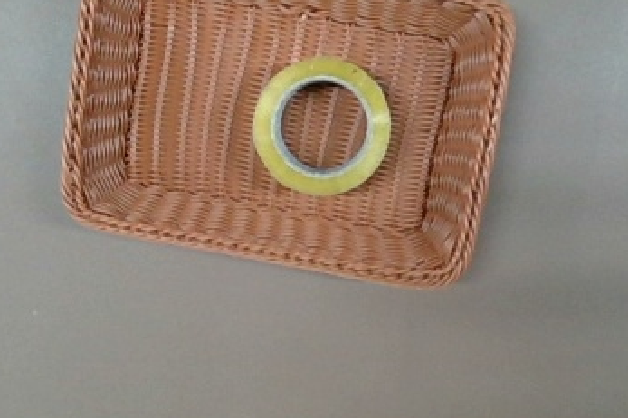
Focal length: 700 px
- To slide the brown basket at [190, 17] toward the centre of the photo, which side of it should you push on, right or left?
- left
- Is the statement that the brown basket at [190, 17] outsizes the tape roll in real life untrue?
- no
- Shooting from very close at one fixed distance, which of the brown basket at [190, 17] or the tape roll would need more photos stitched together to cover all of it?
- the brown basket
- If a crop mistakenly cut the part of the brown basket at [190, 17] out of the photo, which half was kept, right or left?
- right
